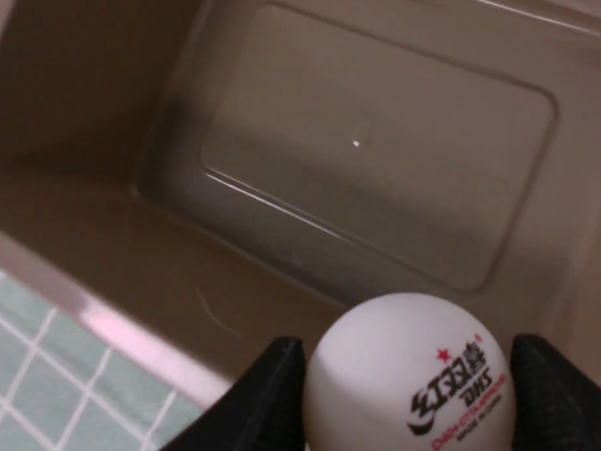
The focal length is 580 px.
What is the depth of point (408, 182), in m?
0.297
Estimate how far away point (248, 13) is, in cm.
33.6
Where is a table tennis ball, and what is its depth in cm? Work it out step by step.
Location: (408, 391)
Edge pixels: (307, 372), (508, 372)
Size in pixels = 508 - 307 = 201 px
Physical size ~ 3.6 cm
Distance from the camera = focal length * physical size / size in pixels = 580 * 3.6 / 201 = 10.4 cm
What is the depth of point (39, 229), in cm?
27.1
